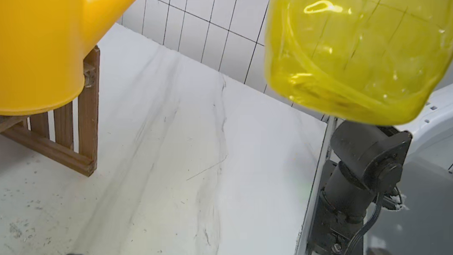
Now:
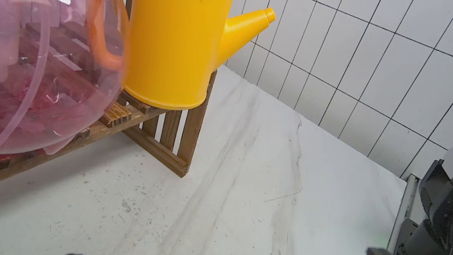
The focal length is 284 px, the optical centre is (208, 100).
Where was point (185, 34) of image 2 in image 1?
[14, 15]
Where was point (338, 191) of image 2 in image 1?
[263, 147]
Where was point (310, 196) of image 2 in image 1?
[235, 160]
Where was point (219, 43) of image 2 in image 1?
[78, 20]
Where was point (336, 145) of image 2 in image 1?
[260, 100]
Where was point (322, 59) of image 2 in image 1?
[239, 13]
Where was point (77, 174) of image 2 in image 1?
out of view
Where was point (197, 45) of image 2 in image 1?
[39, 27]
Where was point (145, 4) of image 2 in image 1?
out of view
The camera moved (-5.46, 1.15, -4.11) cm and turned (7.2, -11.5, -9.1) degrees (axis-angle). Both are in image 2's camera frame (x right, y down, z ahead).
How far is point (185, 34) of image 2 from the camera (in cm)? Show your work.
In image 1: (14, 15)
Lens distortion: small, but non-square pixels can throw off triangulation
Depth by eye ≈ 23.7 cm
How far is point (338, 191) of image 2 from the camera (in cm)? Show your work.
In image 1: (263, 147)
Lens distortion: small, but non-square pixels can throw off triangulation
Depth by eye ≈ 50.3 cm
